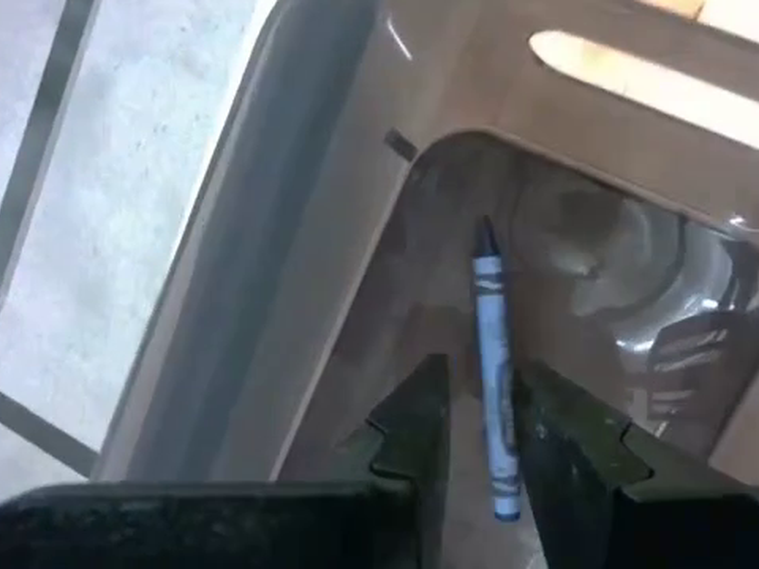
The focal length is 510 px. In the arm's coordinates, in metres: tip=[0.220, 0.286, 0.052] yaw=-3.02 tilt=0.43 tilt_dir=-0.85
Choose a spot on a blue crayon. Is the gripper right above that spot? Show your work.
Blue crayon: at (490, 364)
Going straight down, the gripper lands at: (513, 350)
Gap right in the image ≈ -0.005 m
Gap up in the image ≈ -0.003 m
Image right, in the arm's axes = (cos(yaw), sin(yaw)) = (cos(-3.02), sin(-3.02)) = (-0.993, -0.121)
Image up, in the arm's axes = (-sin(yaw), cos(yaw)) = (0.121, -0.993)
Move = gap right × image right + gap up × image up = -0.005 × (-0.993, -0.121) + (-0.003) × (0.121, -0.993) = (0.005, 0.004) m
Goal = tip + move = (0.220, 0.286) + (0.005, 0.004) = (0.225, 0.290) m
Length of the move = √(0.005² + 0.004²) = 0.006 m
Lined up (within 0.02 m)? 0.006 < 0.02, so yes
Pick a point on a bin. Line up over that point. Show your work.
Bin: at (321, 237)
Going straight down, the gripper lands at: (513, 350)
Gap right in the image ≈ -0.064 m
Gap up in the image ≈ 0.037 m
Image right, in the arm's axes = (cos(yaw), sin(yaw)) = (cos(-3.02), sin(-3.02)) = (-0.993, -0.121)
Image up, in the arm's axes = (-sin(yaw), cos(yaw)) = (0.121, -0.993)
Move = gap right × image right + gap up × image up = -0.064 × (-0.993, -0.121) + 0.037 × (0.121, -0.993) = (0.068, -0.029) m
Goal = tip + move = (0.220, 0.286) + (0.068, -0.029) = (0.288, 0.257) m
Length of the move = √(0.068² + (-0.029)²) = 0.074 m
Lined up before the move (within 0.02 m)? 0.074 ≥ 0.02, so no
